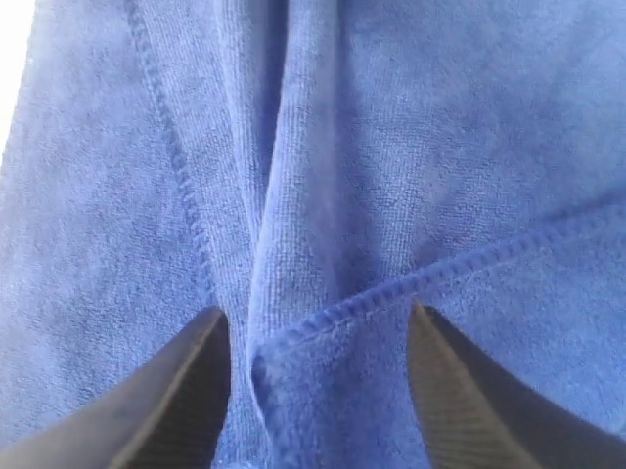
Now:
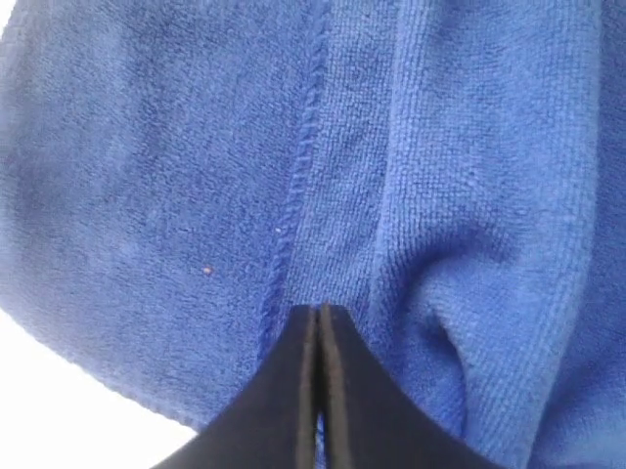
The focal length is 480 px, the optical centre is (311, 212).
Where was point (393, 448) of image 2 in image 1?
on the gripper
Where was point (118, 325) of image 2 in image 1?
out of view
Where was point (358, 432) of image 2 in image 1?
on the gripper
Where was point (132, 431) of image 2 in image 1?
out of view
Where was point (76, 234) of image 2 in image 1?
out of view
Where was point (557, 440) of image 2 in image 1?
out of view
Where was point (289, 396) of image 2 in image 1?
on the gripper
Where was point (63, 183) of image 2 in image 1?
out of view
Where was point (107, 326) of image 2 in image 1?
out of view
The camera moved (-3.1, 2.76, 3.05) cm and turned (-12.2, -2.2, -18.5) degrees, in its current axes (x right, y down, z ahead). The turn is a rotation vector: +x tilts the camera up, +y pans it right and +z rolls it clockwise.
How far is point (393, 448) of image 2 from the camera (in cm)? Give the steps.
In image 1: it moves with the camera, so can't triangulate
Depth ≈ 6.3 cm
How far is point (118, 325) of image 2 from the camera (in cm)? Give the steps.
In image 1: out of view, so can't triangulate
Depth ≈ 14.2 cm
